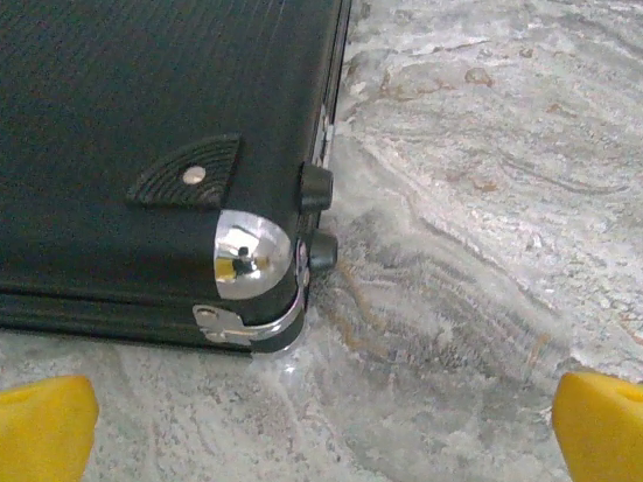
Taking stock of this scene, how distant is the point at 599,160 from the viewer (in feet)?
0.635

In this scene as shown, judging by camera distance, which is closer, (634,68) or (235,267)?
(235,267)

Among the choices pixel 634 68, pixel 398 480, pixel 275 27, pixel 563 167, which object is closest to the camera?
pixel 398 480

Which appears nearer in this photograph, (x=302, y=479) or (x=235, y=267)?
(x=235, y=267)

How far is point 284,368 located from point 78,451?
72 millimetres

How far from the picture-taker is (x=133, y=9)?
0.167 metres

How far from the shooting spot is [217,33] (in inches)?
5.99

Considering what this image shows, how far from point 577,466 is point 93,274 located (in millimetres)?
113

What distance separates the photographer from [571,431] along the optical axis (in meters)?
0.090

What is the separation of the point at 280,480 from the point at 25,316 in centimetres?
9.1

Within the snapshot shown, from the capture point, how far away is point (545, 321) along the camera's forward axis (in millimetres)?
154

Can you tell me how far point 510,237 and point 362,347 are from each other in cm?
7.2

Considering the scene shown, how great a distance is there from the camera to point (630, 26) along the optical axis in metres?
0.248

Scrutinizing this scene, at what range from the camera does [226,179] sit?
0.110 m

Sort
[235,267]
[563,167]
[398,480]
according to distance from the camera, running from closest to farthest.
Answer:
[235,267] < [398,480] < [563,167]

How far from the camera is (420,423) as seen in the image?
0.139 m

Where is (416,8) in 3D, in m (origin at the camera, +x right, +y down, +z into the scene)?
(0.058, -0.142, 0.276)

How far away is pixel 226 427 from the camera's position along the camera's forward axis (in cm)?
14.3

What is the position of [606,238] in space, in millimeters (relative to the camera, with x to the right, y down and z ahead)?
(106, -1, 171)

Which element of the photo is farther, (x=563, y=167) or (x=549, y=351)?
(x=563, y=167)

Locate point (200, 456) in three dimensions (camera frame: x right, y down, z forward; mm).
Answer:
(-37, 65, 138)

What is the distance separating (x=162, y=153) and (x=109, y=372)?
0.275 feet
